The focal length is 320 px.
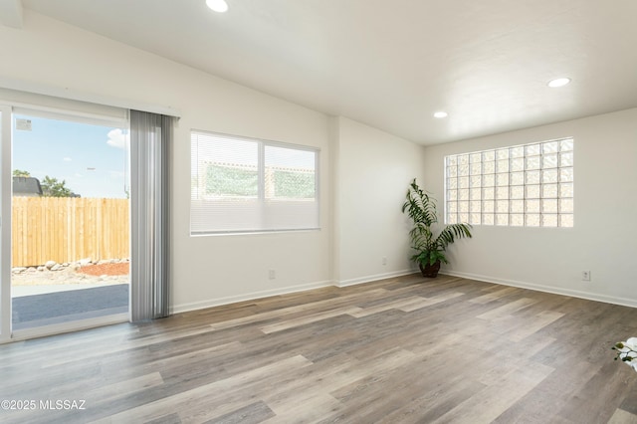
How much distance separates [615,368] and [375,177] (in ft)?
12.1

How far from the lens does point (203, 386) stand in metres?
2.05

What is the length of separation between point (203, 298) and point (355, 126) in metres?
3.35

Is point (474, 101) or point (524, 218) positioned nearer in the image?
point (474, 101)

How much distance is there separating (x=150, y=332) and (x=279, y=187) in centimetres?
234

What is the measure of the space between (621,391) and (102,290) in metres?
4.44

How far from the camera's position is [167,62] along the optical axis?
11.6ft

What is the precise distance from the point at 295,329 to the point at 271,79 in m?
2.86

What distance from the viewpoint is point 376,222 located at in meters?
5.33

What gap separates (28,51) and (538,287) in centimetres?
657

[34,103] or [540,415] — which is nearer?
[540,415]

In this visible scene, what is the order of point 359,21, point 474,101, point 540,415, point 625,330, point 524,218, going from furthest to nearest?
point 524,218 > point 474,101 > point 625,330 > point 359,21 > point 540,415

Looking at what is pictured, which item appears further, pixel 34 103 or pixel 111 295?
pixel 111 295

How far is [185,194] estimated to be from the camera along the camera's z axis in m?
3.65

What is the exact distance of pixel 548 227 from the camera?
4527 mm

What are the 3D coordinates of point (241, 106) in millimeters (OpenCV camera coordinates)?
(-995, -1367, 4066)

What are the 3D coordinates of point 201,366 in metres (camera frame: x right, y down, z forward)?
(-0.86, 1.14, 2.32)

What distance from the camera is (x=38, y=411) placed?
1811mm

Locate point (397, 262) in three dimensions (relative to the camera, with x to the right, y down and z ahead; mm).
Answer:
(1420, 902, 5660)

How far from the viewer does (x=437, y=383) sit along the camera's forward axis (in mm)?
2096

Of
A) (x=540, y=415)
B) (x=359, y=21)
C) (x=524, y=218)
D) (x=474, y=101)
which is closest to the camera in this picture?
(x=540, y=415)

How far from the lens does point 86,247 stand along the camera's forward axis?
319 cm

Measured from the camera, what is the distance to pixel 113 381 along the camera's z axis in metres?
2.12
